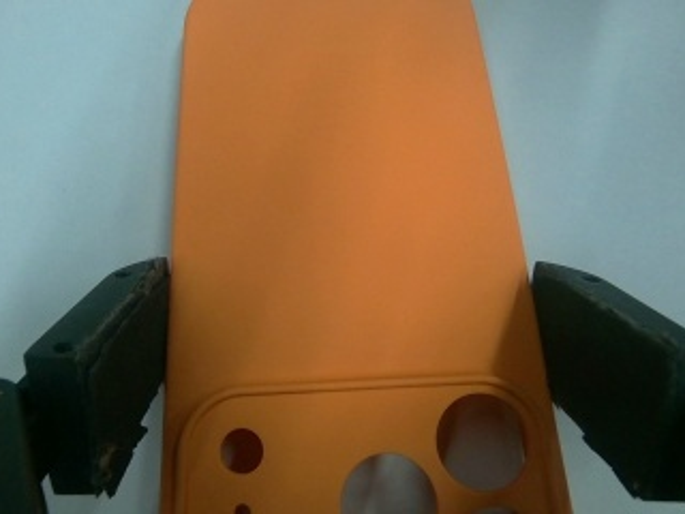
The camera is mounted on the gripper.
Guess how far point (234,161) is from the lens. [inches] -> 3.7 in.
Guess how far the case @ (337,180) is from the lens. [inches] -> 3.7 in.
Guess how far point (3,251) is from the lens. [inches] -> 4.3 in.
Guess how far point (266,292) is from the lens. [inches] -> 3.3 in.
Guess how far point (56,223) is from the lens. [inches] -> 4.4 in.
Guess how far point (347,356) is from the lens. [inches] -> 3.2 in.
